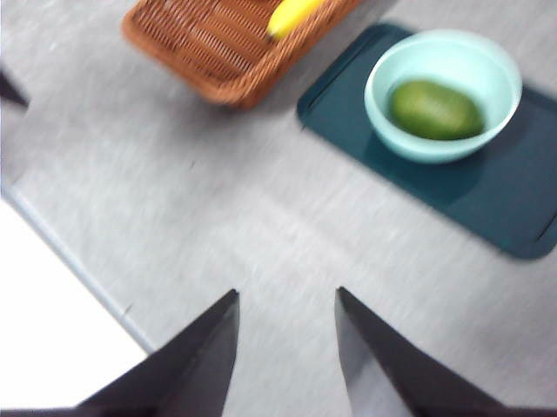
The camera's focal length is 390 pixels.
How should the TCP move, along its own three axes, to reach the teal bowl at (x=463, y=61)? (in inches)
The gripper should go 6.3 inches to the right, 2.6 inches up and 10.7 inches forward.
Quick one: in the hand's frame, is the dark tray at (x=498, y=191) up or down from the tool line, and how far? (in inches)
The up/down move of the end effector in its own frame that lines it up with the dark tray at (x=498, y=191) is 1.5 inches down.
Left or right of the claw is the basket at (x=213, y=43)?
Left!
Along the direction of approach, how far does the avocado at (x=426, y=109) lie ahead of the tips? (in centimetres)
Estimated 23.4 centimetres.
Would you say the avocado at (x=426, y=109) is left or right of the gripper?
Right, judging by the image.
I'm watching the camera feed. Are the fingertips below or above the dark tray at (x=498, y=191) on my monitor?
In the picture, the fingertips are below the dark tray at (x=498, y=191).
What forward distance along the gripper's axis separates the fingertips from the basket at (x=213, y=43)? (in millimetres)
Still 396 millimetres.
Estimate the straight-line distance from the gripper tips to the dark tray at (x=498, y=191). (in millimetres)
287 millimetres away.
